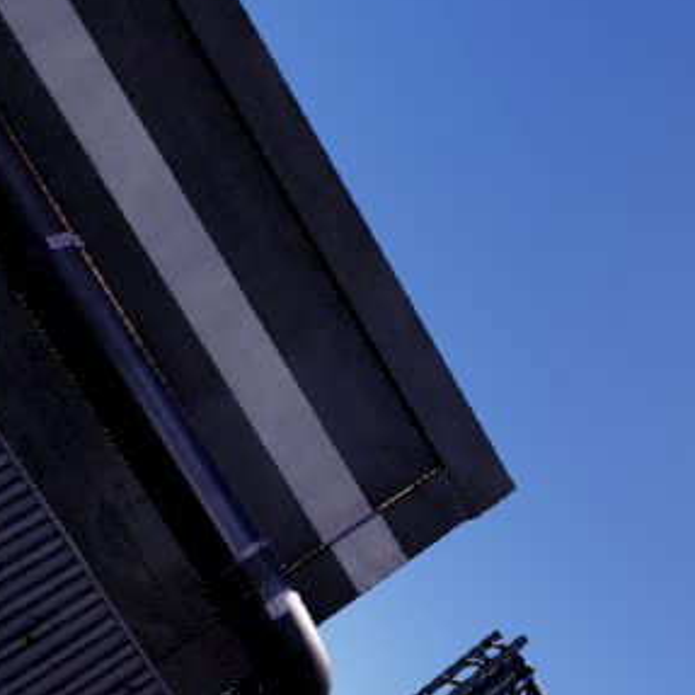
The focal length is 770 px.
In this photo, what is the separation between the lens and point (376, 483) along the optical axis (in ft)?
41.9

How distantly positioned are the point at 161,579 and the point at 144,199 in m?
5.86

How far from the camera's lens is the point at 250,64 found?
44.9ft

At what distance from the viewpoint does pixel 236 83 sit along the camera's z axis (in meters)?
13.5

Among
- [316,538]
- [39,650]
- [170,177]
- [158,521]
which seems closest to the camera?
[39,650]

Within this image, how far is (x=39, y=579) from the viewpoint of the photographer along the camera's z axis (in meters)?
6.41

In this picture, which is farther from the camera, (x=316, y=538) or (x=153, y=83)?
(x=153, y=83)

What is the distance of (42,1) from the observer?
42.7ft

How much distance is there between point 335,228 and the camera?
1346cm

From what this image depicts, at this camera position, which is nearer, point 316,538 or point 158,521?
point 158,521

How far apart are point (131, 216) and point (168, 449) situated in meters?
4.11

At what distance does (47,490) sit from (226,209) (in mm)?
5266

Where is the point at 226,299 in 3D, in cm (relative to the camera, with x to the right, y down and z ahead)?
(-192, -67, 1274)

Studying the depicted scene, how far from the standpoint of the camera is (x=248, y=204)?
13315 millimetres

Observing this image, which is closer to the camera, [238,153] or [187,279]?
[187,279]

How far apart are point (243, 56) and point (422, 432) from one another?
22.0 feet

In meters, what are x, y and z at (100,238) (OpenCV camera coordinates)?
(-3.72, -1.52, 12.31)

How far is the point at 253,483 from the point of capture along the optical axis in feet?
39.6

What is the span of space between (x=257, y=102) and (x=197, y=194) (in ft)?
6.01

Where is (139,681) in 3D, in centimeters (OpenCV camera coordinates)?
(-184, 295, 641)

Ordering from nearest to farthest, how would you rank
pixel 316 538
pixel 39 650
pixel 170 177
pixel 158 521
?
pixel 39 650
pixel 158 521
pixel 316 538
pixel 170 177

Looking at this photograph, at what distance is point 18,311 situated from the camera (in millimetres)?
11589

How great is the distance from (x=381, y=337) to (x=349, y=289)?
0.94m
